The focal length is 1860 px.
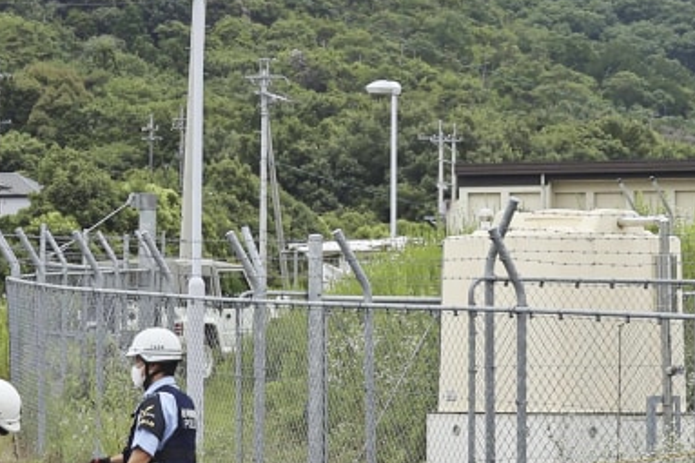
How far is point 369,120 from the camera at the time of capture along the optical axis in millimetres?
73539

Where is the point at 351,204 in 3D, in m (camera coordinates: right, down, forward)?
(0.14, -1.06, 72.54)

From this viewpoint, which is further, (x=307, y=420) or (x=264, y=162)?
(x=264, y=162)

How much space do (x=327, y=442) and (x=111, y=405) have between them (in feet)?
12.4

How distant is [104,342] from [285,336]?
9.00 ft

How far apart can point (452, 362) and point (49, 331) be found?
5.32m

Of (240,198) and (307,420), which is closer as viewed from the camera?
(307,420)

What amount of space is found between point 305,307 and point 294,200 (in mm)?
56107

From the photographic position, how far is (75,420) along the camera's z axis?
58.8 ft

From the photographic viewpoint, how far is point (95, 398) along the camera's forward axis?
1758cm

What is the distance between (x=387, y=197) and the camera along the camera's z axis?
72028 mm

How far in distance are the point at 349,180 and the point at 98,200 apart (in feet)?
43.9

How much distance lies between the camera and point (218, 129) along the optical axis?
255ft

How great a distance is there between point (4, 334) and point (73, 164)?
29093mm

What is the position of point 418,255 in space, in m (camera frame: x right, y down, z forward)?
(0.94, 0.31, 24.67)

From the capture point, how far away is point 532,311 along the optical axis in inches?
464

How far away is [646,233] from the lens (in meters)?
17.0

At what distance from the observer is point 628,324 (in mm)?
15505

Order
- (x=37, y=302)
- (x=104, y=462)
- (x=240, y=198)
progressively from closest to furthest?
(x=104, y=462) → (x=37, y=302) → (x=240, y=198)

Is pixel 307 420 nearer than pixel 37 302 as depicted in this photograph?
Yes

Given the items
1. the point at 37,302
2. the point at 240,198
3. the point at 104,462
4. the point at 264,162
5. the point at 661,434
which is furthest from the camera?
the point at 240,198

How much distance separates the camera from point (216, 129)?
255ft

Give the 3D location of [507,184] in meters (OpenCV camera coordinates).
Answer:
(2.90, -0.86, 33.99)
